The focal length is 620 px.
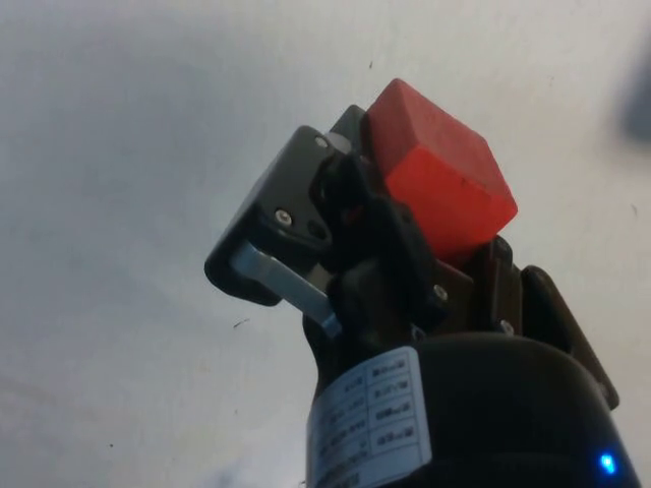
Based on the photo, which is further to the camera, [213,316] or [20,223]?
[213,316]

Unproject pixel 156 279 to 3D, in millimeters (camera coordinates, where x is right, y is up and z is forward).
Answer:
(-136, -19, 491)

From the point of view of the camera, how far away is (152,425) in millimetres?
609

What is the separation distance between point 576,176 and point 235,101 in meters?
0.262

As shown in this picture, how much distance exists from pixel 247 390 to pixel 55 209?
0.250m

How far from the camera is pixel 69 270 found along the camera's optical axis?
476mm

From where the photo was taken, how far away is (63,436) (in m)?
0.604

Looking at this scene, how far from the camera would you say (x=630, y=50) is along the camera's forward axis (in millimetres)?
412

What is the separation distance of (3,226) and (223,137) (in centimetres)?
17.3

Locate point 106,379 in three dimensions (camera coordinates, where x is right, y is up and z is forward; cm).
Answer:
(-19.9, -11.2, 56.0)

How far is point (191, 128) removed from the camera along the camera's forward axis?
1.350 feet

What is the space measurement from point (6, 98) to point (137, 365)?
0.258m

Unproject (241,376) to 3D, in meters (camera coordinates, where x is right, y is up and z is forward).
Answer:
(-0.080, -0.113, 0.577)

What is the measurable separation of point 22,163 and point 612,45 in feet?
1.300

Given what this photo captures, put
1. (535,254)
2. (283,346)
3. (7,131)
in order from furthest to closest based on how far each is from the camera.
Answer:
(283,346), (535,254), (7,131)

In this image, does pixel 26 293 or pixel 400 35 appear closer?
pixel 400 35

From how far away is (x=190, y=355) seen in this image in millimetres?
551

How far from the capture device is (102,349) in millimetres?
533

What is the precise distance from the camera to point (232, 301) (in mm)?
516

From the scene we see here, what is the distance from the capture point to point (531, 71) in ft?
1.356

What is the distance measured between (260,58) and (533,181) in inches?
8.87

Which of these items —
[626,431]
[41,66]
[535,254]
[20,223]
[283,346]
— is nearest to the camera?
[41,66]

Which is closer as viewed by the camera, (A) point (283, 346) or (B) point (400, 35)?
(B) point (400, 35)
